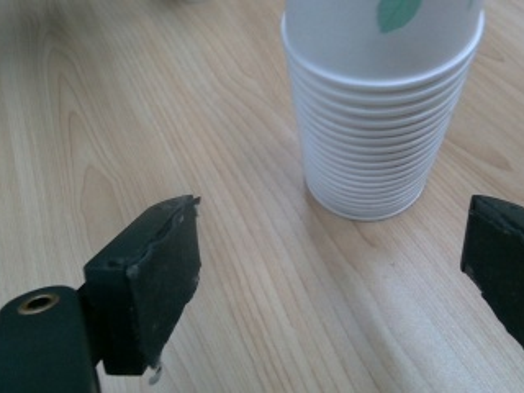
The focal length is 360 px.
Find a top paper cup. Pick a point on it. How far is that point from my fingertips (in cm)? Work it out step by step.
Where the fingertips would meet: pixel (330, 217), depth ≈ 11.2 cm
Top paper cup: pixel (375, 41), depth ≈ 10.3 cm
Forward = object depth - fingertip depth = 10.3 - 11.2 = -0.9 cm
Right of the fingertips ≈ 1.3 cm
Down from the fingertips ≈ -5.1 cm
Straight-line distance = sqrt(forward^2 + right^2 + down^2) = sqrt((-0.9)^2 + 1.3^2 + (-5.1)^2) = 5.3 cm
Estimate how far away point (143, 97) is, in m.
0.27
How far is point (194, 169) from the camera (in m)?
0.23
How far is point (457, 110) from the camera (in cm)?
23.2
